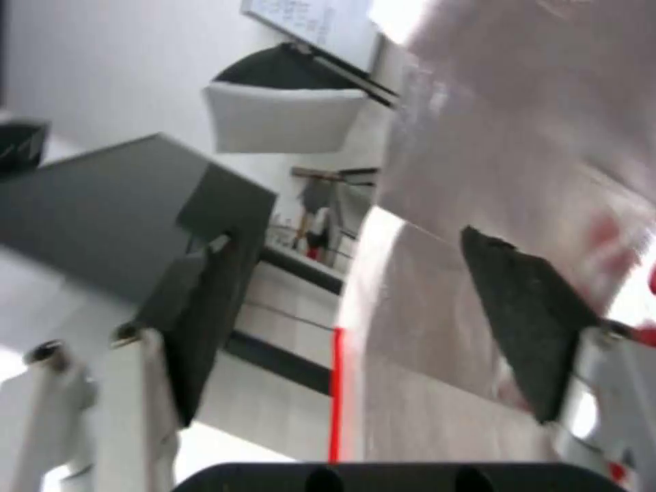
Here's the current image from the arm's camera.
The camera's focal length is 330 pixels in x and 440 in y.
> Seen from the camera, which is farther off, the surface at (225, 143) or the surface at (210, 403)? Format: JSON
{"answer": "surface at (225, 143)"}
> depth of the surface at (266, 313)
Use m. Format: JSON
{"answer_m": 1.30}
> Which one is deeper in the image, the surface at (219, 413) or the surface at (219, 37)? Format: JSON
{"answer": "surface at (219, 37)"}
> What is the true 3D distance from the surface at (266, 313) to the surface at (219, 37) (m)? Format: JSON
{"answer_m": 1.74}
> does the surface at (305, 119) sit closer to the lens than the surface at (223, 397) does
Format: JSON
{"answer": false}
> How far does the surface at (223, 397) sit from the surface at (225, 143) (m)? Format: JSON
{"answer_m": 0.95}
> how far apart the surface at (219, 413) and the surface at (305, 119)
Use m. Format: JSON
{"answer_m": 1.06}
